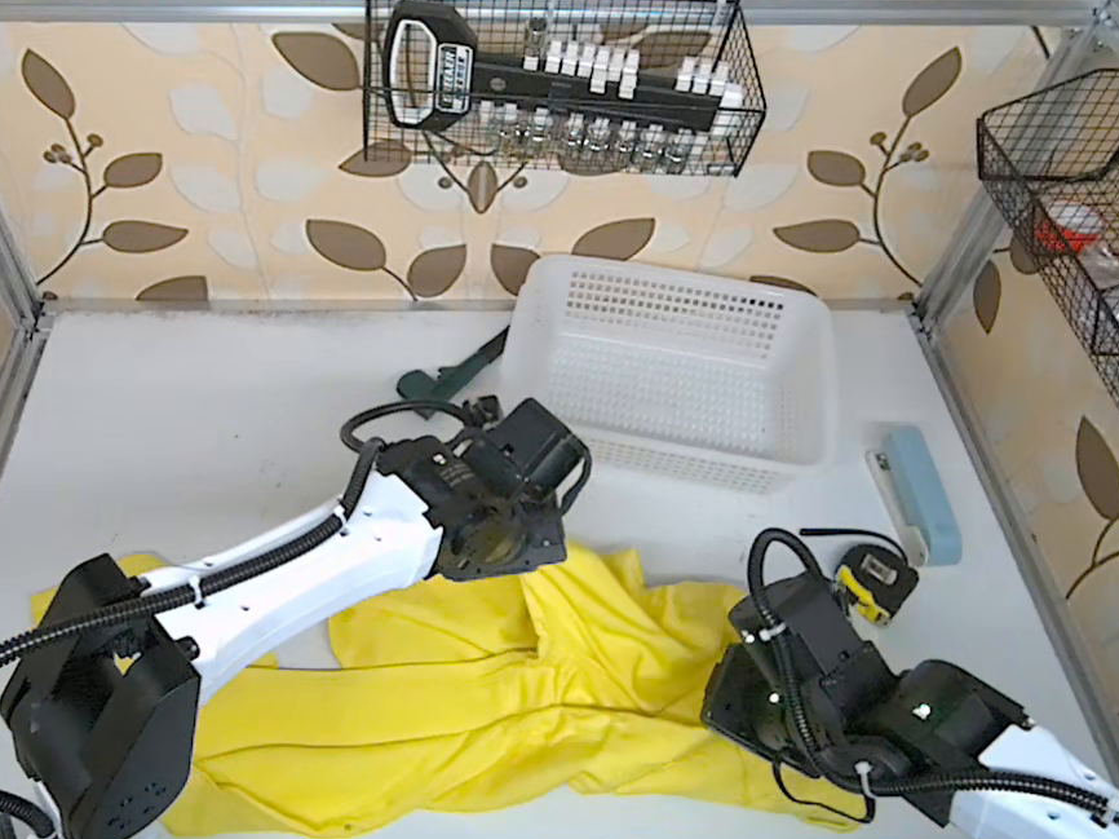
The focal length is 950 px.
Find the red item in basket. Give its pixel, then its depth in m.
(1062, 229), 0.826 m
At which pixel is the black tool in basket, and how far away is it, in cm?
(436, 67), 86.2 cm
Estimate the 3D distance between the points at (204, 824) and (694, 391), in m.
0.713
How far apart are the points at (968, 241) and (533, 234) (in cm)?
53.2
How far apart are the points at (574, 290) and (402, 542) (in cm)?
66.8
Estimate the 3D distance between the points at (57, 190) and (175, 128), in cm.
17.7
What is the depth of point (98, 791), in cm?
46.1
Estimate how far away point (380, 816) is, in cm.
83.5
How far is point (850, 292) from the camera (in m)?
1.251
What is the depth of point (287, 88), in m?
1.023
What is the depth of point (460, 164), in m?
1.123
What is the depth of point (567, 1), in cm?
91.9
